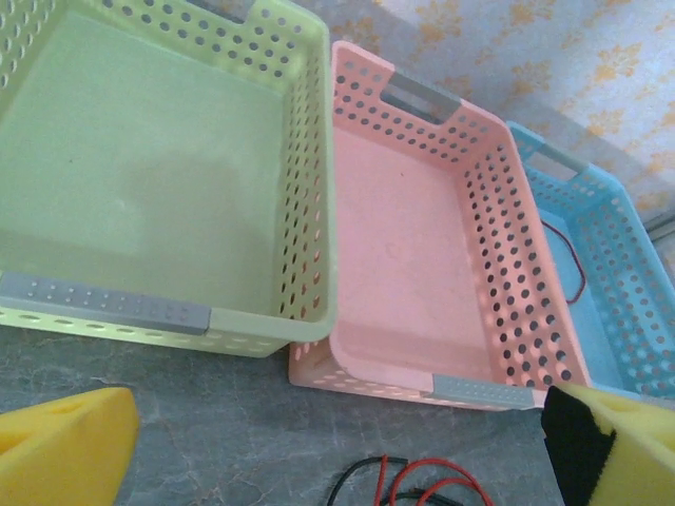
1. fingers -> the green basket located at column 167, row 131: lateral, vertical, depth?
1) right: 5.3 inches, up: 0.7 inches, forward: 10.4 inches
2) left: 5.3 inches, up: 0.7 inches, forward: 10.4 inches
2)
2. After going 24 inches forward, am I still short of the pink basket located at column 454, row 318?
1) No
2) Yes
1)
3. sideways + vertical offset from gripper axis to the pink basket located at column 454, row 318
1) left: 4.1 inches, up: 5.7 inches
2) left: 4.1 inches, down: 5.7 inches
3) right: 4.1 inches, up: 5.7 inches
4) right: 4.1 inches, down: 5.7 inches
4)
